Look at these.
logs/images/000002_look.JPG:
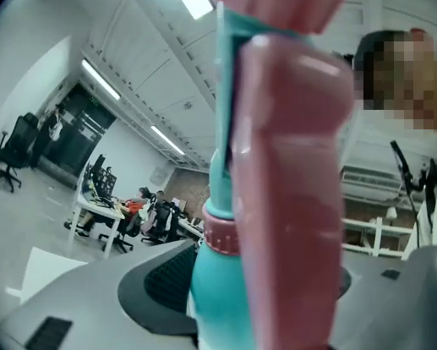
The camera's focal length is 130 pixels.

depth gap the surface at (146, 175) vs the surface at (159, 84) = 2.61 m.
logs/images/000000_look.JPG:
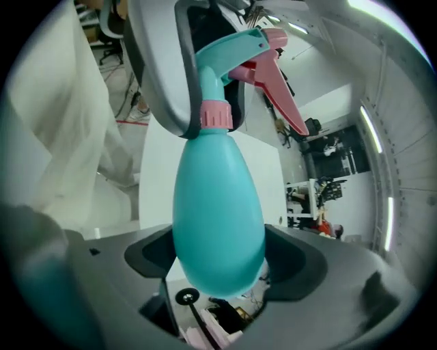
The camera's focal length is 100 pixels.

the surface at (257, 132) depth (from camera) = 2.02 m.
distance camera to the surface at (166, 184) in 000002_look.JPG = 5.27 m.
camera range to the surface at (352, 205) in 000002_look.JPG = 1.90 m.
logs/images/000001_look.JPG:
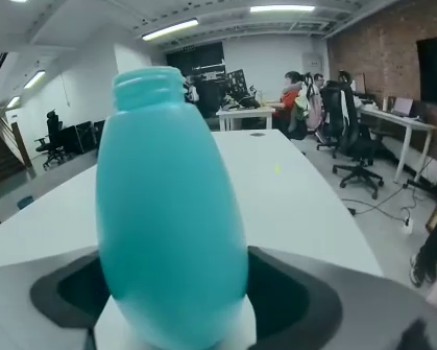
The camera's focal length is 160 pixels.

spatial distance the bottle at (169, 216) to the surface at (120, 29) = 4.12 m.
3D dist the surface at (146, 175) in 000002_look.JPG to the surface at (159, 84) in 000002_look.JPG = 3.49 m.
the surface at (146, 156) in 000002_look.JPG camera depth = 4.57 m.
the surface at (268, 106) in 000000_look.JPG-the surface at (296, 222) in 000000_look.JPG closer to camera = The surface at (296, 222) in 000000_look.JPG.
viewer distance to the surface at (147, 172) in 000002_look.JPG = 4.68 m.
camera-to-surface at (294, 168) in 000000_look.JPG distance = 2.77 m.
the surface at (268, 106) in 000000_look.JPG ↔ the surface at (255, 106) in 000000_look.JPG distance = 0.73 m.
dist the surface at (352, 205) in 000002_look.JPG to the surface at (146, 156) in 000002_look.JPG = 6.39 m.
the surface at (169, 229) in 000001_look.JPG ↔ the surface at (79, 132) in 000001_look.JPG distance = 3.95 m.
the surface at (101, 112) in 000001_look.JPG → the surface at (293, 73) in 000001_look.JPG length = 3.53 m.
